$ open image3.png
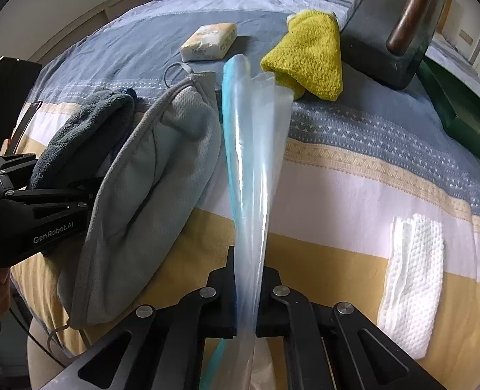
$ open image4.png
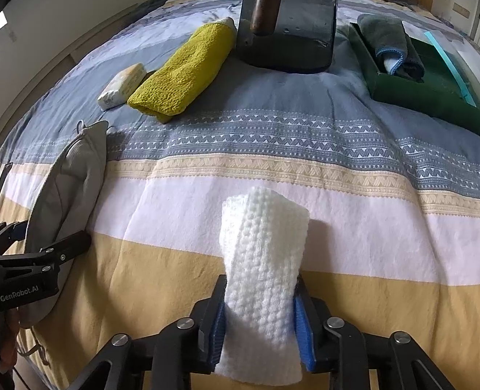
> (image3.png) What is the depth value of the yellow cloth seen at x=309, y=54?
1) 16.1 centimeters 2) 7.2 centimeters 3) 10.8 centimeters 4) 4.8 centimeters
1
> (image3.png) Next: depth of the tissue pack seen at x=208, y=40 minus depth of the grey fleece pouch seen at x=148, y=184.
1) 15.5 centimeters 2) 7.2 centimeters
2
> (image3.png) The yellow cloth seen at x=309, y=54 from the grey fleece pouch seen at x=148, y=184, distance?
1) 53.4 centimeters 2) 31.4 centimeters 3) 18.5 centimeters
3
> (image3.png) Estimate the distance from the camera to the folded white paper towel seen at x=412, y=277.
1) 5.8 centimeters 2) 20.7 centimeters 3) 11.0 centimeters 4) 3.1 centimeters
3
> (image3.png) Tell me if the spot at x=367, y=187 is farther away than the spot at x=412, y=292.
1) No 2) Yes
2
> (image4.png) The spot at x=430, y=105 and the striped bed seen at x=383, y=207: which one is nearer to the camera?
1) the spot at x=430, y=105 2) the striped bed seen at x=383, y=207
2
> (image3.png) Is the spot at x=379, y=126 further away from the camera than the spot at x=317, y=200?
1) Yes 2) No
1
